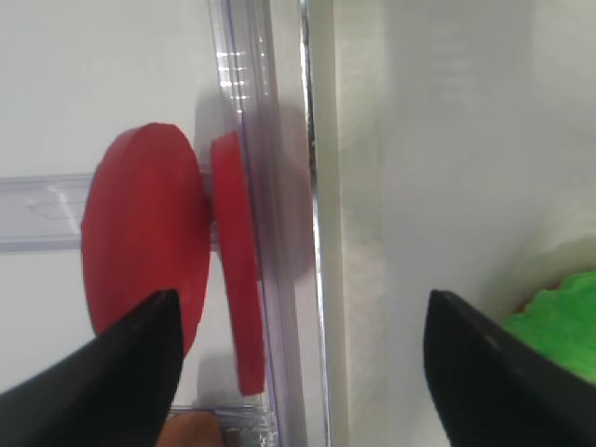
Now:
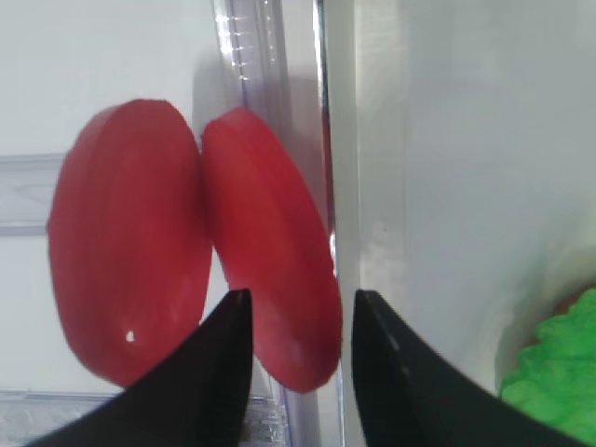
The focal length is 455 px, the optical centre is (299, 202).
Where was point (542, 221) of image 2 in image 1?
[500, 231]
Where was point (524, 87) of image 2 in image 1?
[479, 116]
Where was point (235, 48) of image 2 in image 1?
[233, 82]
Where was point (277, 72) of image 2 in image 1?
[269, 103]
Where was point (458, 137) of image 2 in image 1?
[426, 158]
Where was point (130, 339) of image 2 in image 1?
moved
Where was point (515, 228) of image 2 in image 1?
[477, 238]
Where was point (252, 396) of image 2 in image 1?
[243, 404]
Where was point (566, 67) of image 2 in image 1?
[513, 100]
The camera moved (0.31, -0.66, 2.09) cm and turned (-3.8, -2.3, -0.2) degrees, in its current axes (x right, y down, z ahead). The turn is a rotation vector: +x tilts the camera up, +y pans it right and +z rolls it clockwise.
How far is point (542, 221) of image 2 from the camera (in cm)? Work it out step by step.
Match in image 1: (500, 231)
Lens distortion: small
With the camera's turn undone = (500, 231) rotated by (3.8, 2.3, 0.2) degrees = (522, 202)
Parallax in x = 522 − 542 = -20 px
Pixels from centre = 522 − 299 = 223 px
Depth = (focal length × move right − pixels from centre × move ahead) / parallax = (455 × 0.31 − 223 × 2.09) / (-20) = (141.05 − 466.07) / (-20) = -325.02 / (-20) = 16.3 cm
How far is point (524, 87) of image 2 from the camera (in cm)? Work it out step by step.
Match in image 1: (479, 116)
Lens distortion: small
With the camera's turn undone = (479, 116) rotated by (3.8, 2.3, 0.2) degrees = (504, 83)
Parallax in x = 504 − 524 = -20 px
Pixels from centre = 504 − 299 = 205 px
Depth = (focal length × move right − pixels from centre × move ahead) / parallax = (455 × 0.31 − 205 × 2.09) / (-20) = (141.05 − 428.45) / (-20) = -287.4 / (-20) = 14.4 cm
